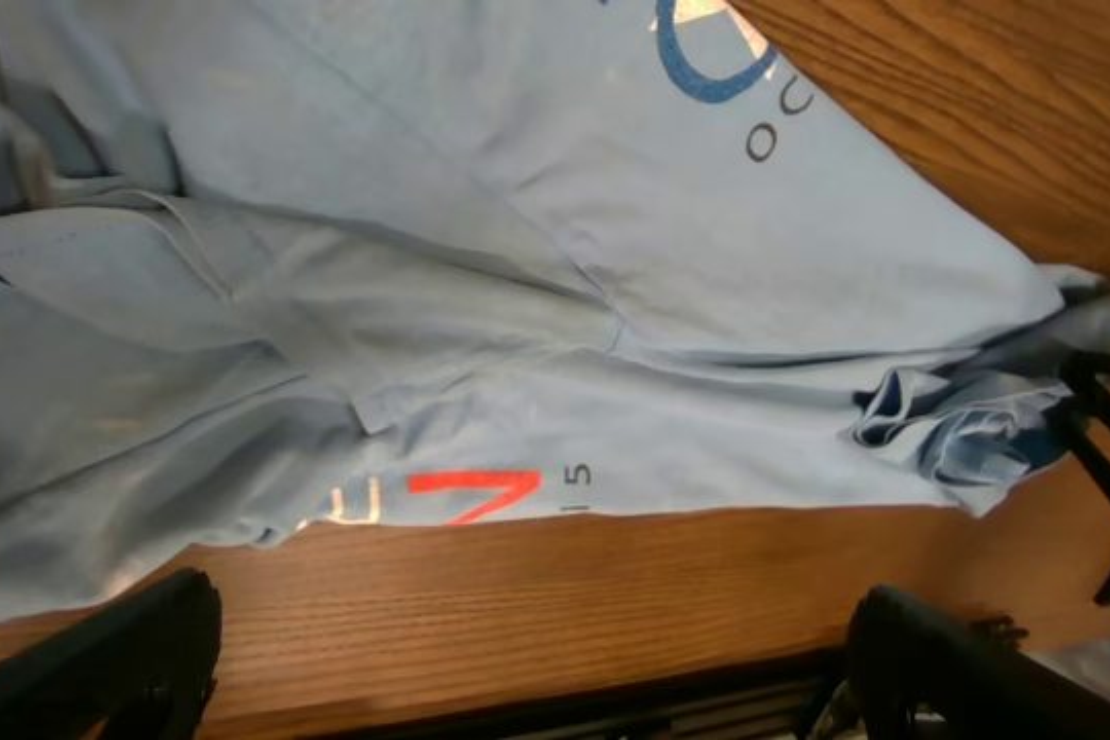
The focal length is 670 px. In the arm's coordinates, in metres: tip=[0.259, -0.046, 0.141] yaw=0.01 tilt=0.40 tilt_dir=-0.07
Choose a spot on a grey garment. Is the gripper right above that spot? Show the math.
Grey garment: pixel (479, 309)
Where the gripper would land: (368, 290)
Offset right in the picture ≈ 0.037 m
Offset up in the picture ≈ -0.012 m
Picture right, in the arm's axes = (cos(yaw), sin(yaw)) = (cos(0.01), sin(0.01)) = (1.000, 0.010)
Picture up, in the arm's axes = (-sin(yaw), cos(yaw)) = (-0.010, 1.000)
Move = offset right × picture right + offset up × picture up = 0.037 × (1.000, 0.010) + (-0.012) × (-0.010, 1.000) = (0.037, -0.012) m
Target = tip + move = (0.259, -0.046) + (0.037, -0.012) = (0.296, -0.058) m
Distance to move = √(0.037² + (-0.012)²) = 0.039 m
Lined up (within 0.02 m)? 0.039 ≥ 0.02, so no
